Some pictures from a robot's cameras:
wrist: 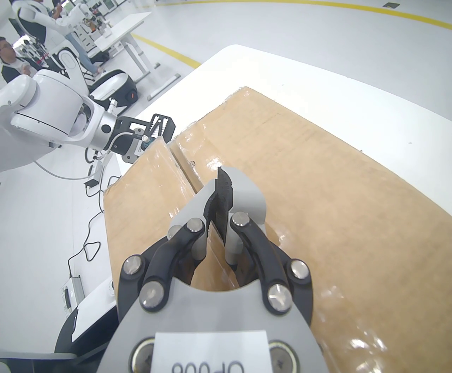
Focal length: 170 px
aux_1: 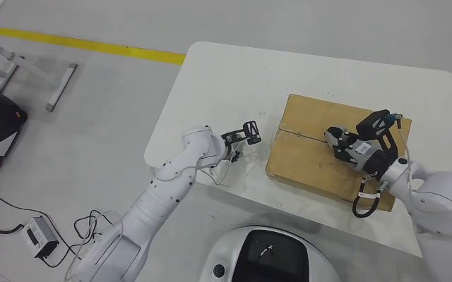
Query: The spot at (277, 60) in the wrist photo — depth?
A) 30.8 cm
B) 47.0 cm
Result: B
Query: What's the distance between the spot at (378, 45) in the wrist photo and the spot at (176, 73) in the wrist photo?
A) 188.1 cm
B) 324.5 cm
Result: A
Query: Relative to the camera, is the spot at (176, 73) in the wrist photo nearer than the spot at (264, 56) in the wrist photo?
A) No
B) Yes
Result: A
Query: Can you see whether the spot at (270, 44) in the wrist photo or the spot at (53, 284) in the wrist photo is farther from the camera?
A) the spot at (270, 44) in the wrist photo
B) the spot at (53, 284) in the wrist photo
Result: A
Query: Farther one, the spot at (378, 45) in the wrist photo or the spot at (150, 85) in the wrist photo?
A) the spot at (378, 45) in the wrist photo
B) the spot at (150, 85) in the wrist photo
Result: B
